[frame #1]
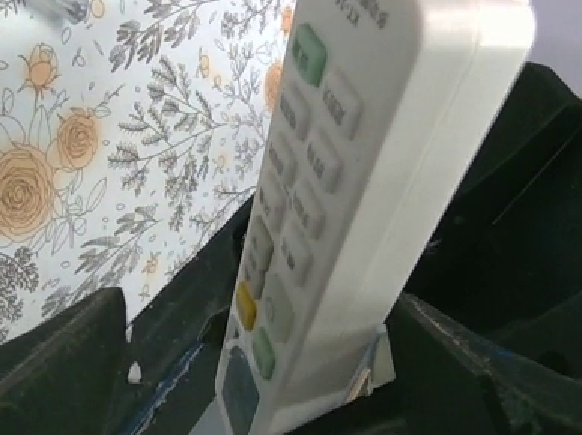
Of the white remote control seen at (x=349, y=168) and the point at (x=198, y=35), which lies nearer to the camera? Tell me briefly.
Should be the white remote control seen at (x=349, y=168).
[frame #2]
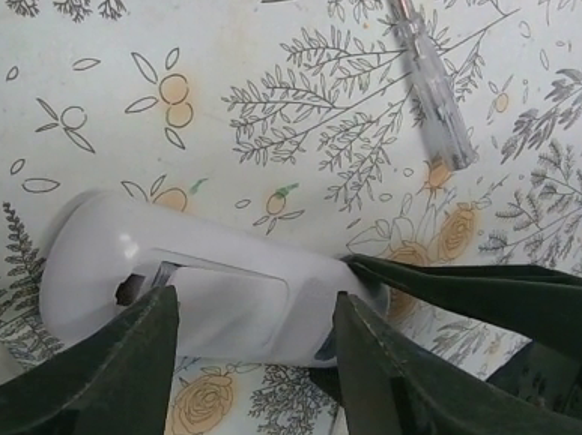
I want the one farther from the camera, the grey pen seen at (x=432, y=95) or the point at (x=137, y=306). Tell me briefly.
The farther one is the grey pen seen at (x=432, y=95).
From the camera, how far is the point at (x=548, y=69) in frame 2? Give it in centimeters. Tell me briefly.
It's about 29.6 cm away.
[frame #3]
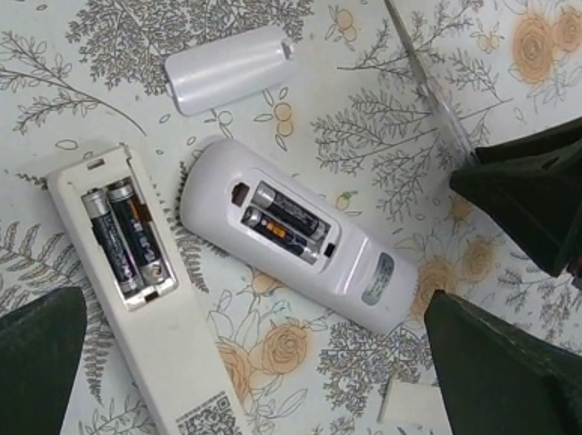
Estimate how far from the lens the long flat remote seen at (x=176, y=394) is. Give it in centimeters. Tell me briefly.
About 24.5 cm from the camera.
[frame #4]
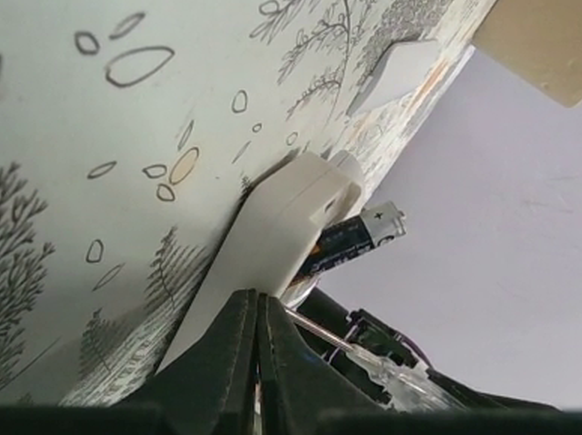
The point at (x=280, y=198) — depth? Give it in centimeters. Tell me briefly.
Estimated at 14.2 cm.
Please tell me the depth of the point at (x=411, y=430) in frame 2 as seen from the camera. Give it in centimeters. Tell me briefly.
I'd say 7.7 cm.
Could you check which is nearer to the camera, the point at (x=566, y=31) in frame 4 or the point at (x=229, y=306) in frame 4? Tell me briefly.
The point at (x=229, y=306) in frame 4 is the nearer one.
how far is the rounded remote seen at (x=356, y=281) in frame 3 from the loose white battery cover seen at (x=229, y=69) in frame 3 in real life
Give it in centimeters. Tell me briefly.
About 11.8 cm apart.
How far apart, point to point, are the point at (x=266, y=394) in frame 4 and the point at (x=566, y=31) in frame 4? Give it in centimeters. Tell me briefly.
My estimate is 49.0 cm.
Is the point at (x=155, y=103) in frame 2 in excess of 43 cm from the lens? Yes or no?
No.
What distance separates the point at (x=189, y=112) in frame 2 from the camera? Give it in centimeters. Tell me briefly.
Estimated at 18.2 cm.
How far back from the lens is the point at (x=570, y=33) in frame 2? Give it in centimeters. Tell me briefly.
It's about 29.8 cm away.
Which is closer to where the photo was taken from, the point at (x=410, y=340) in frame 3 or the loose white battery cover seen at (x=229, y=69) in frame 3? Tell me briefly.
The loose white battery cover seen at (x=229, y=69) in frame 3, by the look of it.
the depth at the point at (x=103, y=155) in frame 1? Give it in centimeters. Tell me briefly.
I'd say 29.9 cm.
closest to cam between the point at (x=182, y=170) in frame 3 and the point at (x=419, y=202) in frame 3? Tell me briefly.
That would be the point at (x=182, y=170) in frame 3.
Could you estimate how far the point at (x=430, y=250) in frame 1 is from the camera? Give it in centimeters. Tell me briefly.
18.1 cm, roughly.
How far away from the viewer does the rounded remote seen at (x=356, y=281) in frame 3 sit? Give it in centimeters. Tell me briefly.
29.3 cm.
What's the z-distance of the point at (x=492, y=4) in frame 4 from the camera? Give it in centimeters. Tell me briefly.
About 48.4 cm from the camera.
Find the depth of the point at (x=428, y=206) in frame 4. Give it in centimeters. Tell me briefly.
It's about 87.4 cm away.
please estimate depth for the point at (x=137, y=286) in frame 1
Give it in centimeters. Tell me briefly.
I'd say 34.0 cm.
